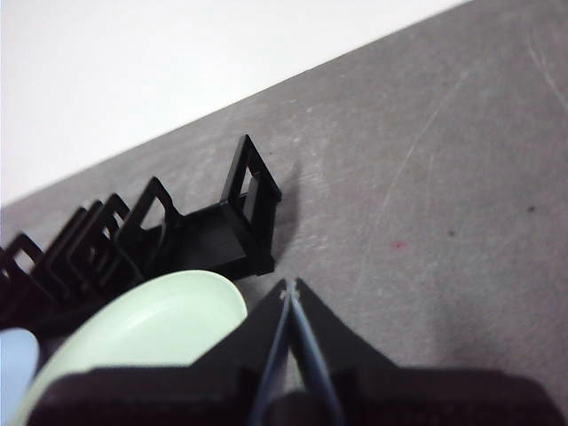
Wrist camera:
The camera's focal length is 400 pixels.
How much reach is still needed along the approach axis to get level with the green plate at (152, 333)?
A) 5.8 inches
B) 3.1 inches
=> A)
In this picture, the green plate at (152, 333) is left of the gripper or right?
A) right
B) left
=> B)
